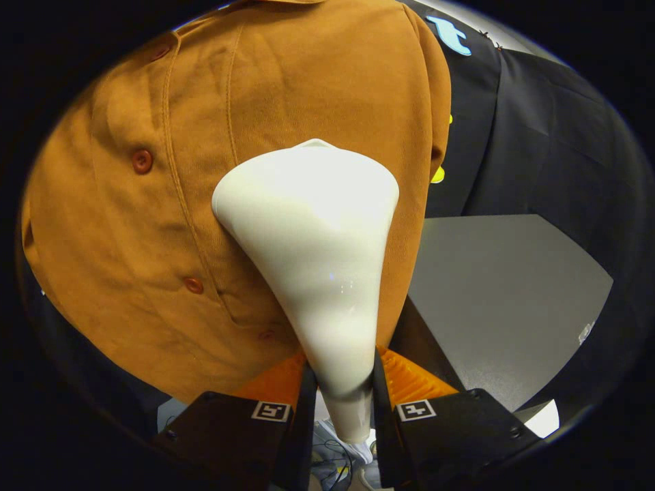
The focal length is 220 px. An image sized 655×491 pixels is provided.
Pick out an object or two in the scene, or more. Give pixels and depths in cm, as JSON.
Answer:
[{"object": "brown button-front shirt", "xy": [191, 136], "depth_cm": 8.7}]

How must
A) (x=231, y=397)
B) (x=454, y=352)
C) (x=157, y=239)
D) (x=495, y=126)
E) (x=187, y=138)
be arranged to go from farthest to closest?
(x=495, y=126), (x=454, y=352), (x=157, y=239), (x=187, y=138), (x=231, y=397)

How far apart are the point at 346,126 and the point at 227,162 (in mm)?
68

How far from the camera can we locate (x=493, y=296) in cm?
18.4

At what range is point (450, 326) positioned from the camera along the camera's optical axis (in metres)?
0.16

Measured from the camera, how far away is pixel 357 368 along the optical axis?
0.10 m

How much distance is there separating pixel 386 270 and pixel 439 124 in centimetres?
13.1

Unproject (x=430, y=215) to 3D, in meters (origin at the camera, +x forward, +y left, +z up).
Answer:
(0.827, -0.410, 0.142)

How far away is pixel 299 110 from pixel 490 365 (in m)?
0.24

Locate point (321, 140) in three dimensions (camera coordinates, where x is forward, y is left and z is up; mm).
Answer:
(109, 4, 65)

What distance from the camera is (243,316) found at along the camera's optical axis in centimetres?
15.4

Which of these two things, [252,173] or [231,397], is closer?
[231,397]

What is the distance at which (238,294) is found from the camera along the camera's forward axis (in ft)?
0.47

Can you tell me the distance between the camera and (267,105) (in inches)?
3.61

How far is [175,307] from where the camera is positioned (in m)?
0.14

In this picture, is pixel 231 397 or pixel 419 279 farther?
pixel 419 279

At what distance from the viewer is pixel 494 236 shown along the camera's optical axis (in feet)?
0.94

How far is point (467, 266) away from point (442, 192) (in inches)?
26.32
